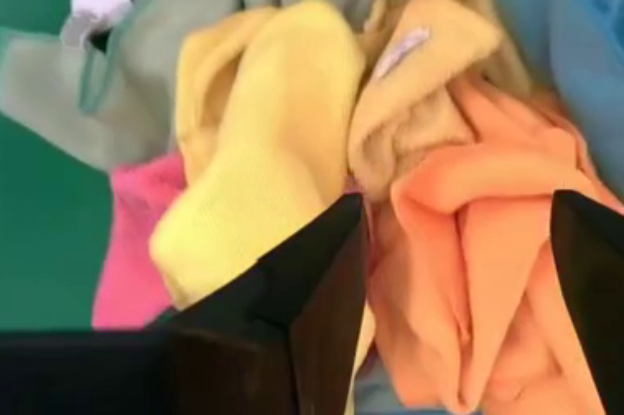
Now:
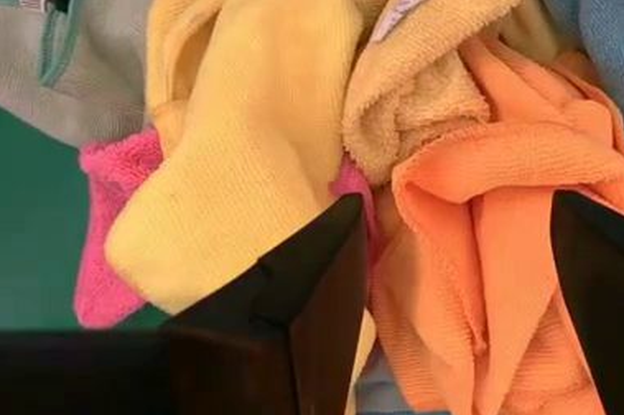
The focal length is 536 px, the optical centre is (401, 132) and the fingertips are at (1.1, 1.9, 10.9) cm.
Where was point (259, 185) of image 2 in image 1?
[279, 198]
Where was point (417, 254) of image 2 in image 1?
[411, 260]
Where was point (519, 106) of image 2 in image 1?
[498, 133]
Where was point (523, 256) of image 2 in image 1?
[501, 258]
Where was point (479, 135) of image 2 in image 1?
[464, 156]
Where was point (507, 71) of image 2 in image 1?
[488, 104]
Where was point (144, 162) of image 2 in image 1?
[167, 181]
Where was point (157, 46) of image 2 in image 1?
[187, 81]
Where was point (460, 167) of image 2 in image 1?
[448, 182]
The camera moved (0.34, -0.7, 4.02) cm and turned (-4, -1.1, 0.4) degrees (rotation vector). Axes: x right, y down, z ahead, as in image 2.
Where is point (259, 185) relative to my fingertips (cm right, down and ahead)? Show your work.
Same point in image 1: (279, 198)
Lens distortion: small
With the camera's turn undone = (279, 198) rotated by (4, 1.1, -0.4) degrees = (291, 161)
Parallax in x = 291 - 259 = 32 px
Pixels from centre = 291 - 401 = -110 px
Depth = (focal length × move right - pixels from centre × move ahead) / parallax = (536 × 0.34 - (-110) × 4.02) / 32 = (182.24 - (-442.2)) / 32 = 624.44 / 32 = 19.5 cm
Right of the camera = (x - centre x) × depth / focal length = (259 - 401) × 19.5 / 536 = -5.2 cm
Down from the camera = (y - centre y) × depth / focal length = (185 - 132) × 19.5 / 536 = 1.9 cm
From the fingertips = (right, down, depth) - fingertips = (-5.2, 1.9, 19.5) - (1.1, 1.9, 10.9) = (-6.3, 0.0, 8.6) cm
Between the fingers? no
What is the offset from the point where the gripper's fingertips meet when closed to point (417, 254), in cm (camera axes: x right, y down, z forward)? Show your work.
Same point in image 1: (411, 260)
Lens distortion: small
With the camera's turn undone = (411, 260) rotated by (4, 1.1, -0.4) degrees = (422, 221)
Parallax in y = 221 - 254 = -33 px
Pixels from centre = 221 - 132 = 89 px
Depth = (focal length × move down - pixels from centre × move ahead) / parallax = (536 × (-0.7) - 89 × 4.02) / (-33) = (-375.2 - 357.78) / (-33) = -732.98 / (-33) = 22.2 cm
Right of the camera = (x - centre x) × depth / focal length = (417 - 401) × 22.2 / 536 = 0.7 cm
Down from the camera = (y - centre y) × depth / focal length = (254 - 132) × 22.2 / 536 = 5.1 cm
From the fingertips = (right, down, depth) - fingertips = (0.7, 5.1, 22.2) - (1.1, 1.9, 10.9) = (-0.4, 3.2, 11.3) cm
Between the fingers? no
